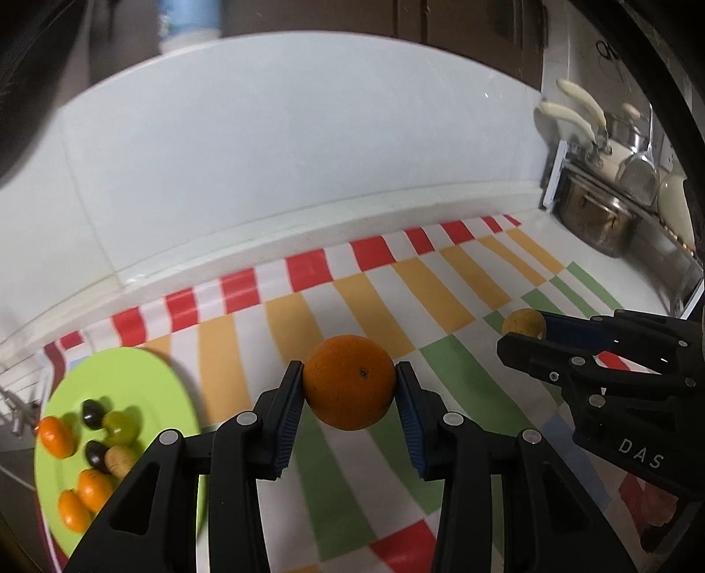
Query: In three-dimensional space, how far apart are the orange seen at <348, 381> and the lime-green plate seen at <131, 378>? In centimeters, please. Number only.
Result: 20.6
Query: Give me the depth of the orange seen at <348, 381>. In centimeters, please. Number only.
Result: 9.1
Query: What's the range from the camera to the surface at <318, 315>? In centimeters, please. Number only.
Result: 24.4
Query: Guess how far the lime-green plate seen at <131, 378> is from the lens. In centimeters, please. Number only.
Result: 17.0
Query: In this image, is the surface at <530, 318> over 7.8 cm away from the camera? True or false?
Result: true
